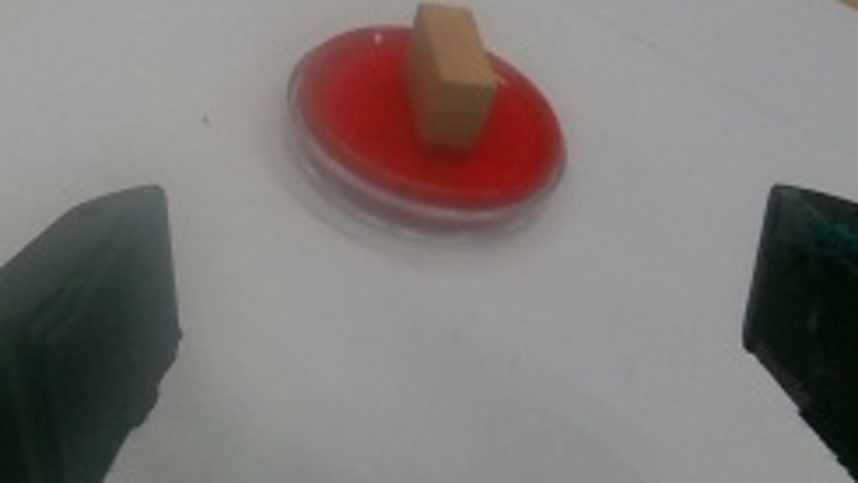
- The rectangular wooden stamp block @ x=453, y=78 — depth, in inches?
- 7.2 in
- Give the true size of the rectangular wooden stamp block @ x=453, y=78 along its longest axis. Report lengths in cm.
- 4.1 cm
